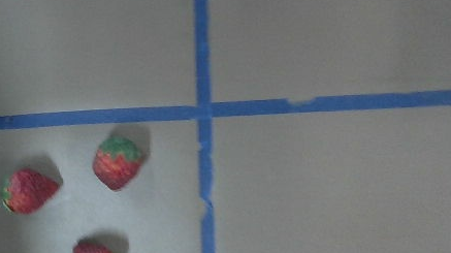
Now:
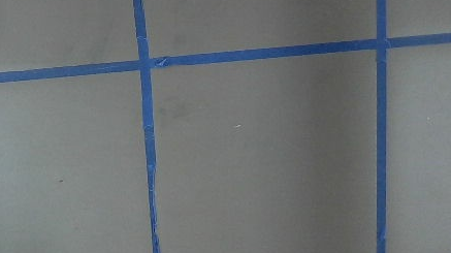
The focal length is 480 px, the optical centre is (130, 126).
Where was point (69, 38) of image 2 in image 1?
out of view
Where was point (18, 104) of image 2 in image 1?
[391, 143]
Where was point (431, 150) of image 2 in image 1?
out of view
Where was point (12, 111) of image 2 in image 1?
[381, 152]
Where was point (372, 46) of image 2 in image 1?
out of view
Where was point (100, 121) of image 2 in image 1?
out of view
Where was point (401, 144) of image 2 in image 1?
out of view
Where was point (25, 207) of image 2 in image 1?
out of view
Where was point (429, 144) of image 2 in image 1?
out of view
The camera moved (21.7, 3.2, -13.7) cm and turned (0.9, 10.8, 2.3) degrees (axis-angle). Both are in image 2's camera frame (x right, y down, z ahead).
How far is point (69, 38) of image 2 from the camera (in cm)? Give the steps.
In image 1: out of view, so can't triangulate
Depth by eye ≈ 46.0 cm
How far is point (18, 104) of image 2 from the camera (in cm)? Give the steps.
In image 1: (391, 143)
Lens distortion: small
Without the rotation = (391, 143) rotated by (-0.9, -10.8, -2.3) degrees = (284, 141)
Disparity in x = 284 − 18 = 266 px
Pixels from centre = 284 − 130 = 154 px
Depth = (focal length × move right − pixels from centre × move ahead) ÷ disparity = (480 × 21.7 − 154 × (-13.7)) ÷ 266 = (10416 − (-2109.8)) ÷ 266 = 12525.8 ÷ 266 = 47.1 cm
